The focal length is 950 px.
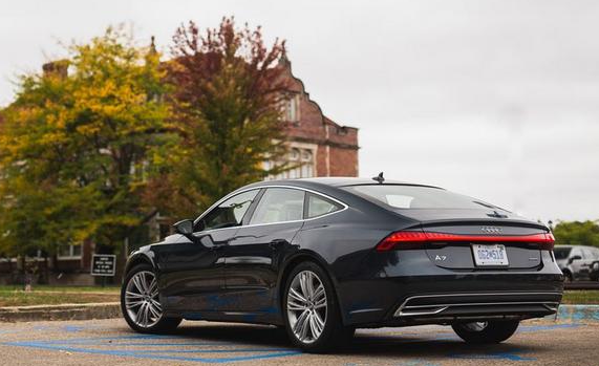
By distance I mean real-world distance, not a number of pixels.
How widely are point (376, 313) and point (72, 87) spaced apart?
36267 millimetres

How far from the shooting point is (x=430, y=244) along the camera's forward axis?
7215 mm

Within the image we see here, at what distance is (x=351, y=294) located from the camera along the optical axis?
7.32 metres

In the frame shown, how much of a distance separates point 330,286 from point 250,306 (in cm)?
122

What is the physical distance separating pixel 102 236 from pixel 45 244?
2417 mm

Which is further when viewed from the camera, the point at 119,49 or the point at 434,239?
the point at 119,49

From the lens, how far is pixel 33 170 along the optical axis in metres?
41.9

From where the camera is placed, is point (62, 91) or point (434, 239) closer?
point (434, 239)

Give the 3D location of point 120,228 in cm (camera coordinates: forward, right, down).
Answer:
(4204, -797, 201)

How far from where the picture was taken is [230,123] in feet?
92.1

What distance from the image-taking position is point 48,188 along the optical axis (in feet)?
132

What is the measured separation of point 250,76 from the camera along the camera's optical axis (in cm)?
3056

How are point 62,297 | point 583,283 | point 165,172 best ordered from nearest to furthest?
point 62,297
point 583,283
point 165,172

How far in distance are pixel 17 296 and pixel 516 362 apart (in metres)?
12.5

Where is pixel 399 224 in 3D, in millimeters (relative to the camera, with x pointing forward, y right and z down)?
(7266, 765, 322)

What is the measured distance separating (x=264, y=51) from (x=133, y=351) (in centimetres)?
2476

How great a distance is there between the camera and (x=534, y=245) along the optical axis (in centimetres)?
769

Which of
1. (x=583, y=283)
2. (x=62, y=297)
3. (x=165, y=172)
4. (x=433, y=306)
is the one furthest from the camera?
(x=165, y=172)

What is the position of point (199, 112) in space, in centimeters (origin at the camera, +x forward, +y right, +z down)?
(2922, -308, -217)

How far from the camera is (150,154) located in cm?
4118

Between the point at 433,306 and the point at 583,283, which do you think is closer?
the point at 433,306

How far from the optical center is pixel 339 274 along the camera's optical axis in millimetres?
7420

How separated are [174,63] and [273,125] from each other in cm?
682
